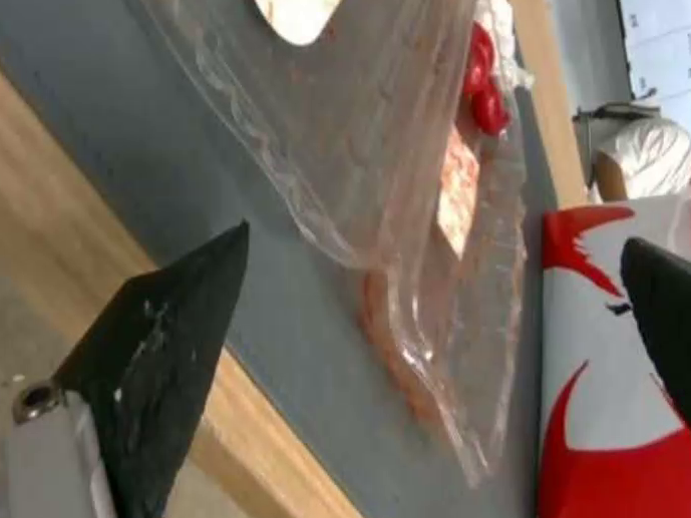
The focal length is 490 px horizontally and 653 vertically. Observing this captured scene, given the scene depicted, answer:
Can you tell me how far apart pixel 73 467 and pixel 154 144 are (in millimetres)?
70

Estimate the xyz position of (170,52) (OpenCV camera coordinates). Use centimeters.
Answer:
(-4.4, -4.0, 12.9)

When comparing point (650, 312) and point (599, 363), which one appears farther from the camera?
point (599, 363)

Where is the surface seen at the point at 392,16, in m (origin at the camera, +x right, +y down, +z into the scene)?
(0.023, -0.087, 0.231)

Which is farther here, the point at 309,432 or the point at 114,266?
the point at 309,432

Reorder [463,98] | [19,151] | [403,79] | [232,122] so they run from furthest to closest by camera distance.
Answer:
[463,98]
[403,79]
[232,122]
[19,151]

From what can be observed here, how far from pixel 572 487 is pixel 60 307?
1.051 ft

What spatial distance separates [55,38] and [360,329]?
0.116 meters

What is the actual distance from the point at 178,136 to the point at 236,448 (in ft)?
0.209

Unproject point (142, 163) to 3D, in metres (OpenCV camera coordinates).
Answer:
(-0.047, -0.017, 0.119)

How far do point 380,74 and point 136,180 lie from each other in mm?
126

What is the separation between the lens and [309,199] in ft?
0.544

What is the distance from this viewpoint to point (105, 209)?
0.111 metres

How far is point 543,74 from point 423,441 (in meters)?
0.462

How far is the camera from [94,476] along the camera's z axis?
0.070m

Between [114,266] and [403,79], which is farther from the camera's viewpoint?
[403,79]

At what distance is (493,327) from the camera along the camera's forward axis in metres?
0.237

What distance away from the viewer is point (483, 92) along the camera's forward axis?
279mm

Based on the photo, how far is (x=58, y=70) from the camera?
106 mm

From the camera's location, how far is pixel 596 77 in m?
2.974

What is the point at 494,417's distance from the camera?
21.7 centimetres

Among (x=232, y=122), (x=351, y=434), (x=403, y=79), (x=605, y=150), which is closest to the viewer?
(x=232, y=122)

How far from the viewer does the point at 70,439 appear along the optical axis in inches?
2.76
